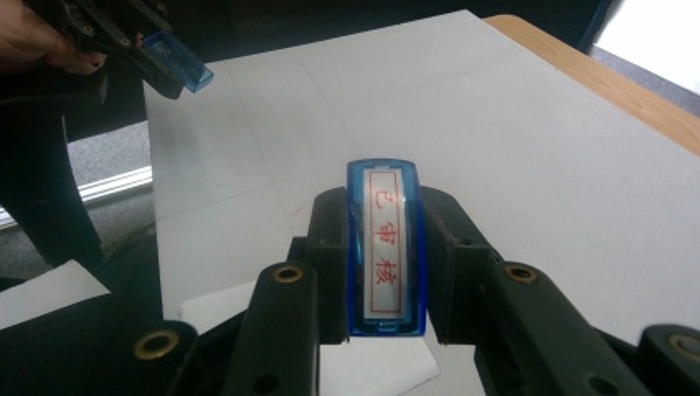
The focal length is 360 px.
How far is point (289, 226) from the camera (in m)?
0.31
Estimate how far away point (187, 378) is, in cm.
5.4
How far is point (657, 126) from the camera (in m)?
0.40
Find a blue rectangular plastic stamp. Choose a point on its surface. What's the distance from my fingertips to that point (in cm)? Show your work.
Where the fingertips would meet: pixel (377, 218), depth ~ 11.2 cm
Blue rectangular plastic stamp: pixel (385, 205), depth ~ 9.4 cm
Forward = object depth - fingertip depth = 9.4 - 11.2 = -1.8 cm
Right of the fingertips ~ 0.1 cm
Down from the fingertips ~ -0.4 cm
Total distance = sqrt(forward**2 + right**2 + down**2) = sqrt((-1.8)**2 + 0.1**2 + (-0.4)**2) = 1.8 cm
